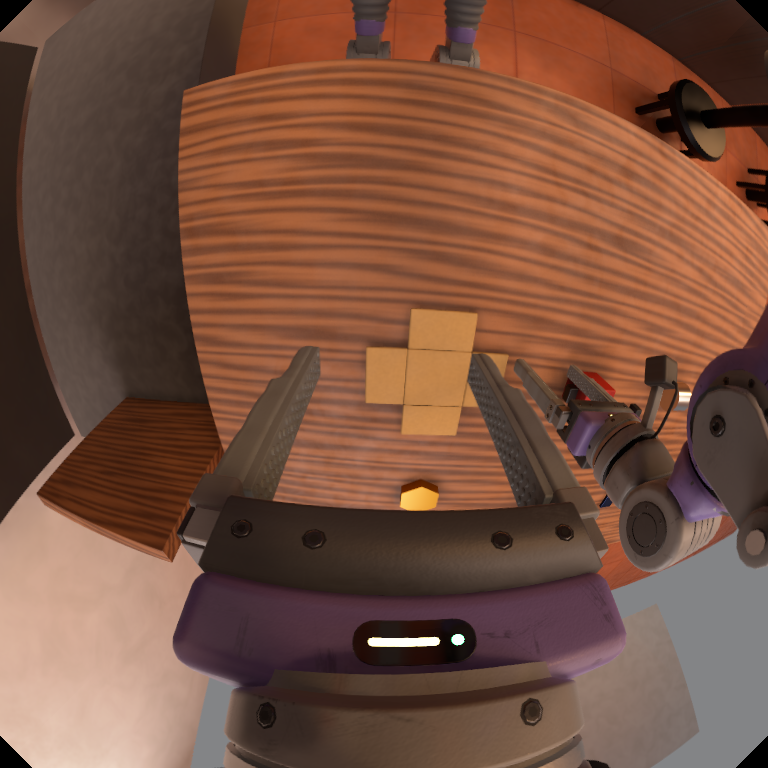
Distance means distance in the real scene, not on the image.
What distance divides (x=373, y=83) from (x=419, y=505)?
1.946ft

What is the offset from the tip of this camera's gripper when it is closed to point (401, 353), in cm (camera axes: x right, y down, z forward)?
(1.5, -2.6, 20.8)

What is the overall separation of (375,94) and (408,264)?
0.20 metres

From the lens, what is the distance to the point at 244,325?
0.36 metres

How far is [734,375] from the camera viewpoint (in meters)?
0.09

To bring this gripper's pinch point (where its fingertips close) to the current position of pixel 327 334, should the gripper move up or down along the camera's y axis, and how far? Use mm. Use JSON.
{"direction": "up", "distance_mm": 49}

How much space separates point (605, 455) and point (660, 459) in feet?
0.17

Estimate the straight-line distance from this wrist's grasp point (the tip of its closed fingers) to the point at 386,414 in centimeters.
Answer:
26.4

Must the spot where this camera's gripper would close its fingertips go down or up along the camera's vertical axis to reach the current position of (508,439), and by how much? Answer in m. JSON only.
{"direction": "down", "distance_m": 0.031}

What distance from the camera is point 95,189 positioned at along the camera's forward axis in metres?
0.44

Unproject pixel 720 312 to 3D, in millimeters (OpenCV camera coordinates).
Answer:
(614, -130, 322)

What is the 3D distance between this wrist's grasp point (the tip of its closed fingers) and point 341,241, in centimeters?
21.5

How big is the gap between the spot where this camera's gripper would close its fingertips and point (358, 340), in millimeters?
214

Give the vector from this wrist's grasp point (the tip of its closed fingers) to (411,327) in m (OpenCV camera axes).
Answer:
(0.026, -0.055, 0.192)

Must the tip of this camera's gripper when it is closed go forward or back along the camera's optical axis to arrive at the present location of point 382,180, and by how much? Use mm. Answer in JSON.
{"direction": "forward", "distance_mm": 116}

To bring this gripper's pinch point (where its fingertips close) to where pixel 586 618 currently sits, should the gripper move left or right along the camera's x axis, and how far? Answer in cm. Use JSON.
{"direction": "right", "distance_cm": 2.9}

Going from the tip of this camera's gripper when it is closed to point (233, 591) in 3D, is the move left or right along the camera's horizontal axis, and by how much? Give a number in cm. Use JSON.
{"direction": "left", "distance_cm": 3.2}

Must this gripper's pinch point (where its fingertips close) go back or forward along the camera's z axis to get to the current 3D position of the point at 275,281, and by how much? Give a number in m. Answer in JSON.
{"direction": "forward", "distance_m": 0.171}

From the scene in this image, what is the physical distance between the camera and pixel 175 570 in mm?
1693

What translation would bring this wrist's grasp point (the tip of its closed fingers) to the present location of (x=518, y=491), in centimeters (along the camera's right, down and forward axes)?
(3.9, 4.7, -7.3)
